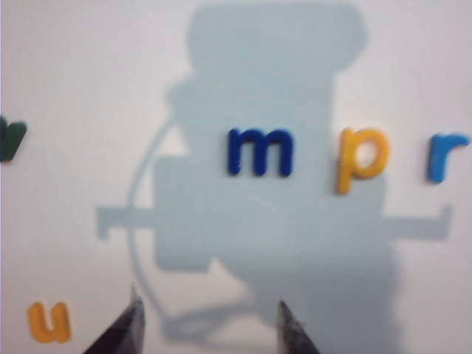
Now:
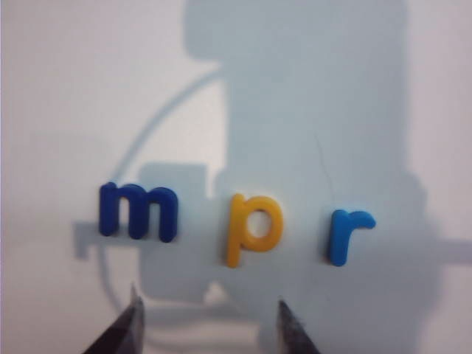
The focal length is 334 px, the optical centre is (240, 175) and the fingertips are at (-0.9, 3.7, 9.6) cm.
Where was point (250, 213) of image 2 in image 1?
[359, 143]
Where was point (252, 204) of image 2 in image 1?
[361, 135]
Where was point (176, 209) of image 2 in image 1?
[293, 146]
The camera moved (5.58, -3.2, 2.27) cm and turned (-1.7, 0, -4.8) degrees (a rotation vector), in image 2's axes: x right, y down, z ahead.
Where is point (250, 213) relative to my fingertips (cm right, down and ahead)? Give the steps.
In image 1: (359, 143)
Lens distortion: small
Corrected for the turn = (359, 143) rotated by (1.7, 0, 4.8) degrees = (362, 143)
Disparity in x = 362 - 250 = 112 px
Pixels from centre = 362 - 240 = 122 px
Depth = (focal length * move right - pixels from centre * move ahead) / disparity = (334 * 5.58 - 122 * 2.27) / 112 = (1863.72 - 276.94) / 112 = 1586.78 / 112 = 14.2 cm
Right of the camera = (x - centre x) * depth / focal length = (250 - 240) * 14.2 / 334 = 0.4 cm
Down from the camera = (y - centre y) * depth / focal length = (213 - 175) * 14.2 / 334 = 1.6 cm
From the fingertips = (right, down, depth) - fingertips = (0.4, 1.6, 14.2) - (-0.9, 3.7, 9.6) = (1.3, -2.1, 4.6) cm
Between the fingers? no
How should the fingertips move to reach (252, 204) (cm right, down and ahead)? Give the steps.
In image 1: (361, 135)
Lens distortion: small
Corrected for the turn = (361, 135) rotated by (1.7, 0, 4.8) degrees = (365, 135)
Disparity in x = 365 - 252 = 113 px
Pixels from centre = 365 - 240 = 125 px
Depth = (focal length * move right - pixels from centre * move ahead) / disparity = (334 * 5.58 - 125 * 2.27) / 113 = (1863.72 - 283.75) / 113 = 1579.97 / 113 = 14.0 cm
Right of the camera = (x - centre x) * depth / focal length = (252 - 240) * 14.0 / 334 = 0.5 cm
Down from the camera = (y - centre y) * depth / focal length = (204 - 175) * 14.0 / 334 = 1.2 cm
From the fingertips = (right, down, depth) - fingertips = (0.5, 1.2, 14.0) - (-0.9, 3.7, 9.6) = (1.4, -2.5, 4.4) cm
Between the fingers? no
